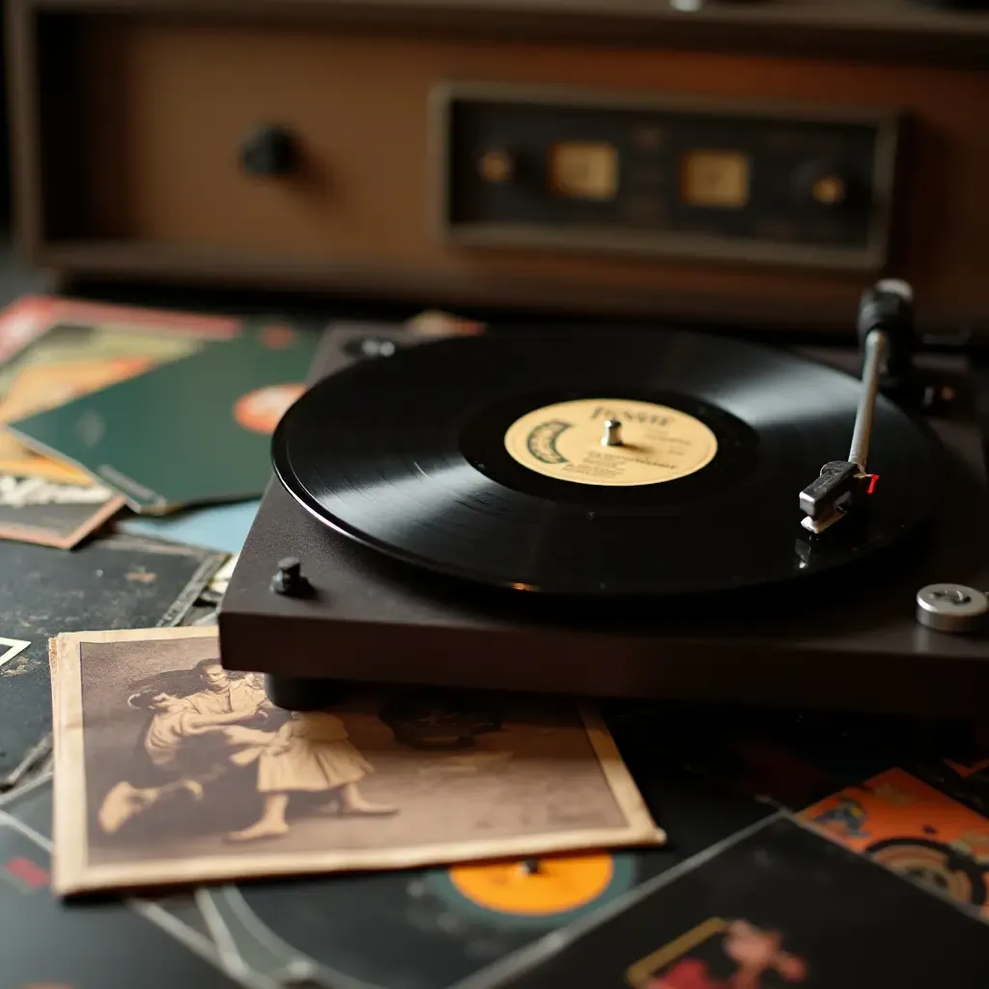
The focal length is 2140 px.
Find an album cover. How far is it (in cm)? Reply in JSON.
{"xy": [312, 772], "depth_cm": 85.6}
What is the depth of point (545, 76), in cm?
129.4
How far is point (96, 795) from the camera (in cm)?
83.7
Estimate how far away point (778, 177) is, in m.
1.282
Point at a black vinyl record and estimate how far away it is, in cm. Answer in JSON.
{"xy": [584, 498], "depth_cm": 92.6}
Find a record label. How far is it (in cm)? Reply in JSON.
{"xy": [591, 450], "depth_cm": 98.9}
